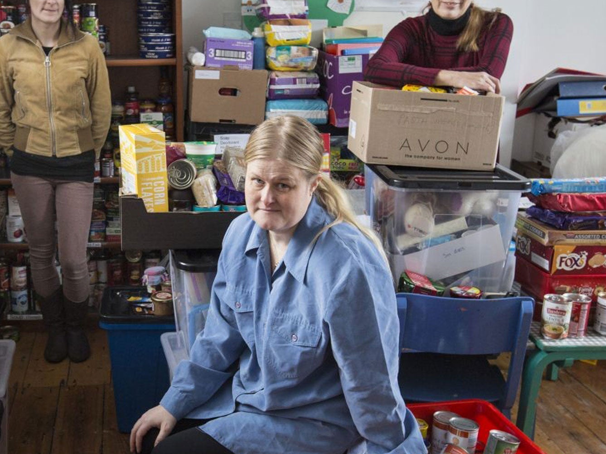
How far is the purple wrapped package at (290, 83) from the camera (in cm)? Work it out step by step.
Edge pixels: (267, 85), (320, 85)
Physical size ≈ 23.8 cm
Apparent size = 320 - 267 = 53 px
Focal length ≈ 790 px
Distance from the camera = focal length · physical size / apparent size = 790 · 23.8 / 53 = 354.8 cm
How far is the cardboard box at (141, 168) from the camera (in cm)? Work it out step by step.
Edge pixels: (143, 123), (147, 211)
Physical size ≈ 22.7 cm
Apparent size = √((147 - 143)² + (211 - 123)²) = 88 px
Distance from the camera = focal length · physical size / apparent size = 790 · 22.7 / 88 = 203.8 cm
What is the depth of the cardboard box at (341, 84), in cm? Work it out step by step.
Edge pixels: (346, 55), (333, 126)
Physical size ≈ 32.3 cm
Apparent size = √((346 - 333)² + (126 - 55)²) = 72 px
Distance from the camera = focal length · physical size / apparent size = 790 · 32.3 / 72 = 354.4 cm
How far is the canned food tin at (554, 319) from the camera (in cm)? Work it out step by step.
Edge pixels: (558, 294), (553, 339)
Physical size ≈ 12.5 cm
Apparent size = √((558 - 553)² + (339 - 294)²) = 45 px
Distance from the camera = focal length · physical size / apparent size = 790 · 12.5 / 45 = 219.4 cm
